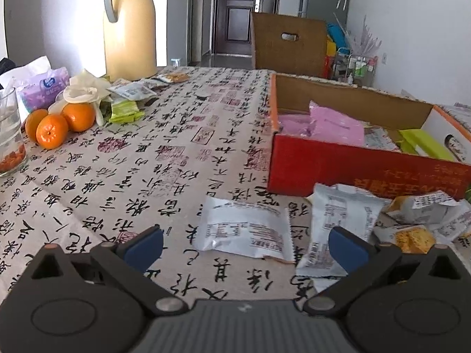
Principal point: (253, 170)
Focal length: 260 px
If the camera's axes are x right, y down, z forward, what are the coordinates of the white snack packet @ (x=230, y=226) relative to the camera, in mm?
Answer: [-13, 50, 208]
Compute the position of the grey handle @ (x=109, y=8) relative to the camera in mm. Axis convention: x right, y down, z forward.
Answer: [-304, -347, 439]
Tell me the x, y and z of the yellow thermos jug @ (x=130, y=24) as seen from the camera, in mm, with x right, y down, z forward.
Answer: [-271, -328, 499]
